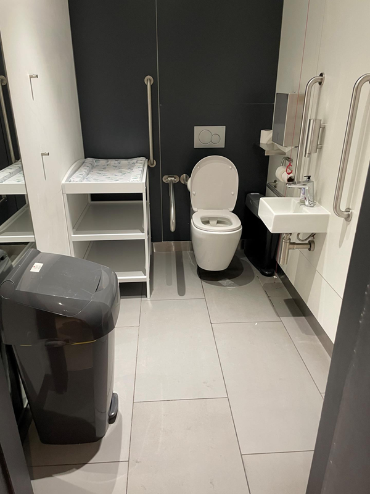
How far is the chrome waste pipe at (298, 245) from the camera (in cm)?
222.5
